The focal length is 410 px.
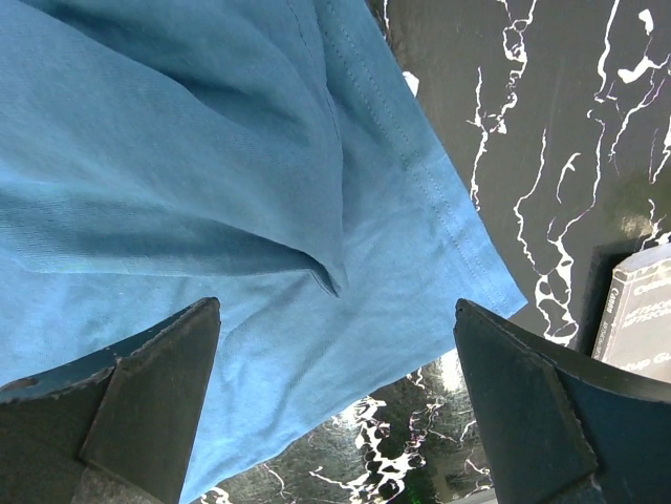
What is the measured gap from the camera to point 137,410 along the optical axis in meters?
0.09

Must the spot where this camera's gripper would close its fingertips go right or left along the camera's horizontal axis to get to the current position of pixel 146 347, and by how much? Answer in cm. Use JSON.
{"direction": "left", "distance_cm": 4.5}

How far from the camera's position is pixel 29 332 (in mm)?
197

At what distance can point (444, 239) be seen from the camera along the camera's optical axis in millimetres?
216

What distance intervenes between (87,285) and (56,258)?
0.085 feet

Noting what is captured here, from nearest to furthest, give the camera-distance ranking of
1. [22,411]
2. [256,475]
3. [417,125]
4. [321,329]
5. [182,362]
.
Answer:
[22,411] < [182,362] < [417,125] < [321,329] < [256,475]

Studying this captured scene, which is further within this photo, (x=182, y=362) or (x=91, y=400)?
(x=182, y=362)

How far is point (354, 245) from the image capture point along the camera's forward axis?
0.681ft

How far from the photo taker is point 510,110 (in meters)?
0.19

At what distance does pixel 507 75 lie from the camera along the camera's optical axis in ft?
0.58

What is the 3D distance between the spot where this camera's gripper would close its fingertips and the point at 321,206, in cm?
3.9

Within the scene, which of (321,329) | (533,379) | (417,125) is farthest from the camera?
(321,329)

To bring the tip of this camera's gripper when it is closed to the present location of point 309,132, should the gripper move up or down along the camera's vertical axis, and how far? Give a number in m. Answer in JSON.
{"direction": "up", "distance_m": 0.064}

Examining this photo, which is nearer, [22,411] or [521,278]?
[22,411]

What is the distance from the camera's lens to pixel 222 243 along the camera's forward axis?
0.571 feet

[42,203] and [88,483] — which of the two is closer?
[88,483]

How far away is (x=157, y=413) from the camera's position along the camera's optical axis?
0.327 feet

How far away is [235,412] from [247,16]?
21.7 centimetres

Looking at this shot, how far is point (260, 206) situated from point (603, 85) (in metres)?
0.17

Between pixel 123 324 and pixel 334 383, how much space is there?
0.422 feet

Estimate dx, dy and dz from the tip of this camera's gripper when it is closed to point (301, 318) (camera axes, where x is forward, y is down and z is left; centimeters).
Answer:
(7.8, 1.5, 1.9)

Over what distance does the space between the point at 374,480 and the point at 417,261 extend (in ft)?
0.70

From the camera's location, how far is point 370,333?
9.61 inches

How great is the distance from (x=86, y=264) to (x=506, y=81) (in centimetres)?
19.7

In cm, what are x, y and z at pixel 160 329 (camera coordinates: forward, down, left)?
(11.2, 2.0, 4.9)

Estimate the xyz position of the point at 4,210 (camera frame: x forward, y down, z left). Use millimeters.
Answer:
(160, -18, 132)

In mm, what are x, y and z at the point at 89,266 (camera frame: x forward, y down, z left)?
(170, 4, 105)
